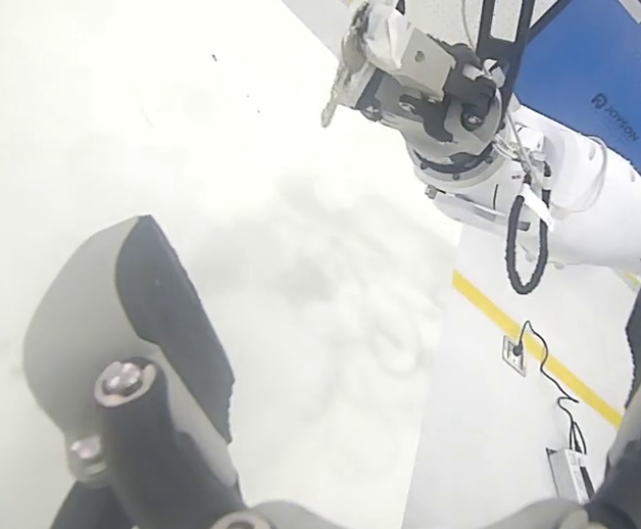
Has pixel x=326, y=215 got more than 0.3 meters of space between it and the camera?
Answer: Yes.
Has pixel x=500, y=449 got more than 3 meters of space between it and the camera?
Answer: No.
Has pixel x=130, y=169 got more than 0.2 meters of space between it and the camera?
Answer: Yes.
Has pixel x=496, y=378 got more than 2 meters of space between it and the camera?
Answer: No.
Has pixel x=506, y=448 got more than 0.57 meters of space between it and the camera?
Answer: Yes.
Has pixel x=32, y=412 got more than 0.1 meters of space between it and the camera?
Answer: Yes.
